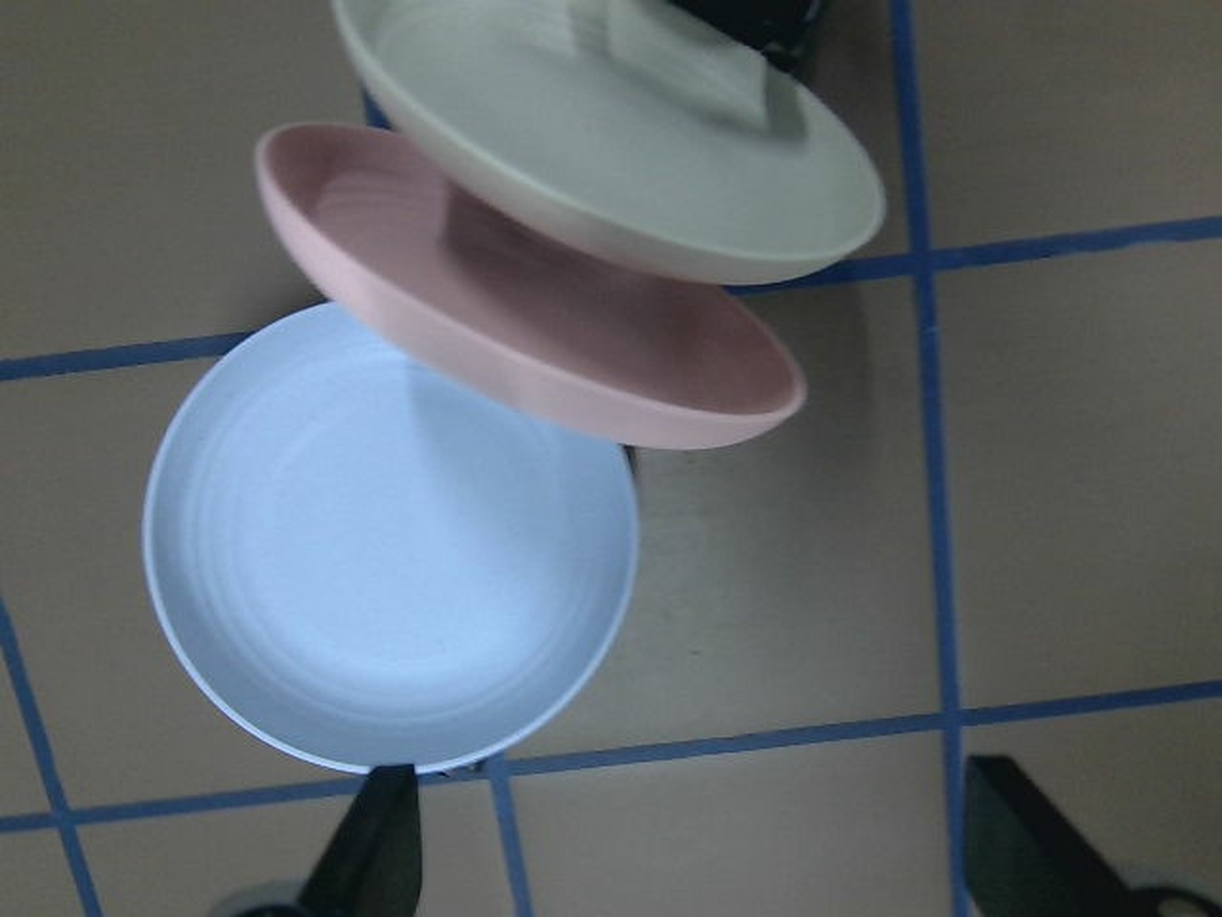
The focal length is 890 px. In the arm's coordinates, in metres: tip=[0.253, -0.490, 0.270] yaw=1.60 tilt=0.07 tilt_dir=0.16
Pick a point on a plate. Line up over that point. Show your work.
Plate: pixel (392, 558)
Spot straight below the gripper: (639, 474)
Gap right in the picture: about -0.119 m
Gap up in the picture: about -0.033 m
Picture right, in the arm's axes = (cos(yaw), sin(yaw)) = (cos(1.60), sin(1.60)) = (-0.029, 1.000)
Picture up, in the arm's axes = (-sin(yaw), cos(yaw)) = (-1.000, -0.029)
Move = gap right * picture right + gap up * picture up = -0.119 * (-0.029, 1.000) + (-0.033) * (-1.000, -0.029) = (0.036, -0.118) m
Goal = tip + move = (0.253, -0.490) + (0.036, -0.118) = (0.289, -0.608) m
Distance to move = sqrt(0.036^2 + (-0.118)^2) = 0.123 m
Already lined up (within 0.02 m)? 0.123 >= 0.02, so no
